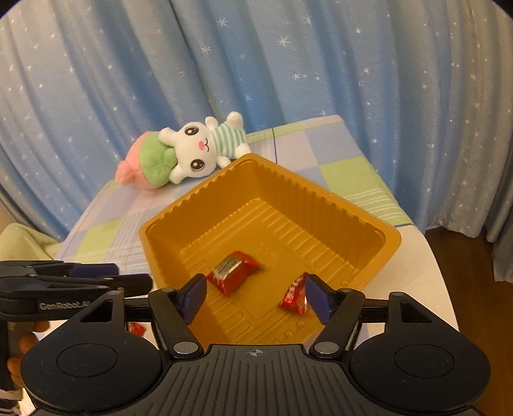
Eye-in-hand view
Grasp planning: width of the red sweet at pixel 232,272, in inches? 1.4 inches
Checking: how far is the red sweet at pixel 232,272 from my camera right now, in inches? 10.6 inches
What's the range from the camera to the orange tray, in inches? 14.8 inches
